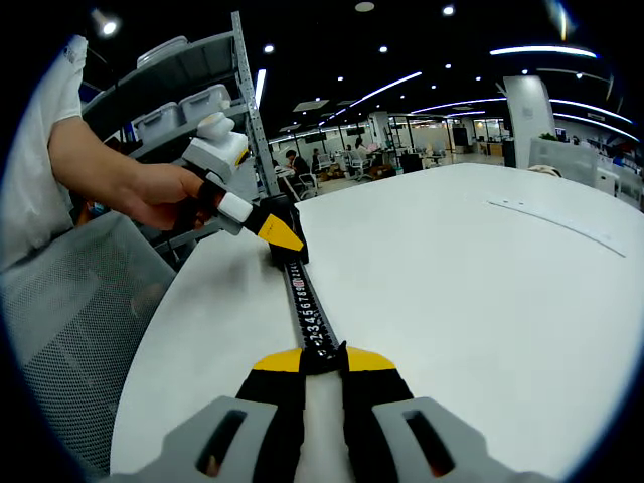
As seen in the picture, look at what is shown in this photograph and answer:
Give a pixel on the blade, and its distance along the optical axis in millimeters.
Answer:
(307, 302), 170 millimeters

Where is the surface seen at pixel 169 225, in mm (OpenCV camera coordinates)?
(-193, -28, 211)

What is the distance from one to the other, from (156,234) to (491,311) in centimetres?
157.3

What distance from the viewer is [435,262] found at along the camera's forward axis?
0.645ft

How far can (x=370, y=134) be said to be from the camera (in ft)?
17.548

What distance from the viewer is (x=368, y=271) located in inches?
8.42

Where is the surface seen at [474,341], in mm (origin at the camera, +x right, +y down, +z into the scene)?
(97, 61, 104)

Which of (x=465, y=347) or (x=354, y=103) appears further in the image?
(x=354, y=103)

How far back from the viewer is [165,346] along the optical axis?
15.8cm

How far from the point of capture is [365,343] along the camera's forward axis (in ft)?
0.436

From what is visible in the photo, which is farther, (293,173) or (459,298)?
(293,173)

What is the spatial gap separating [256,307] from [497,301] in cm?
21.9

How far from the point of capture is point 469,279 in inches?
6.19

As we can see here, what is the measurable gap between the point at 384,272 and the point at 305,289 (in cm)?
8.0

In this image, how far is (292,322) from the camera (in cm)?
16.9

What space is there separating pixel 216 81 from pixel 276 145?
4453 mm

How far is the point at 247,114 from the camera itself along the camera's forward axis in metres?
0.966
